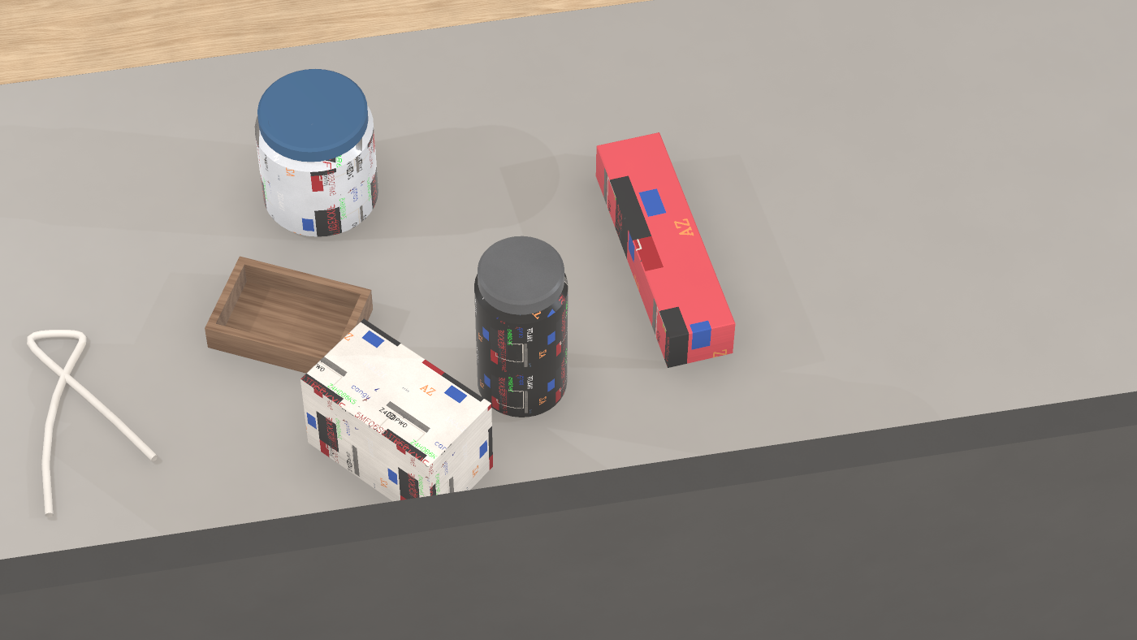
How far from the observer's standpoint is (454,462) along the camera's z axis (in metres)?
1.91

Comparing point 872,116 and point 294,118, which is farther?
point 872,116

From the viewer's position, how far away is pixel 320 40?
3.19 meters

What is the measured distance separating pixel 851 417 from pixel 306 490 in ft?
1.27

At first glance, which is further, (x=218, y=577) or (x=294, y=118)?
(x=294, y=118)

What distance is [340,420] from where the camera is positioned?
1919 millimetres

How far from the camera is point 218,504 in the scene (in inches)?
76.76

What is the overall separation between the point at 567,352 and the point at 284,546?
0.63 meters

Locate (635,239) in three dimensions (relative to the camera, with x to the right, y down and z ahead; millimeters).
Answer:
(49, -59, 2044)

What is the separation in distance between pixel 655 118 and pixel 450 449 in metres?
0.39

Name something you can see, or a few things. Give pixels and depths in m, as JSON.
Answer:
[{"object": "jar", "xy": [317, 153], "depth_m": 2.013}]

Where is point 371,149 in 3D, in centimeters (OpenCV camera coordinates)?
(-14.4, -12.4, 205.3)

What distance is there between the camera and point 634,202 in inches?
81.29

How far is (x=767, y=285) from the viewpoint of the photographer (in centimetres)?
206.7

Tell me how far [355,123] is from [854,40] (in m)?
0.43

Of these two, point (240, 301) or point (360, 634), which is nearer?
point (360, 634)

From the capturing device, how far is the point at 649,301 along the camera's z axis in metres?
2.03

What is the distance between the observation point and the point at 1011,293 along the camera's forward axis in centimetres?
206.4
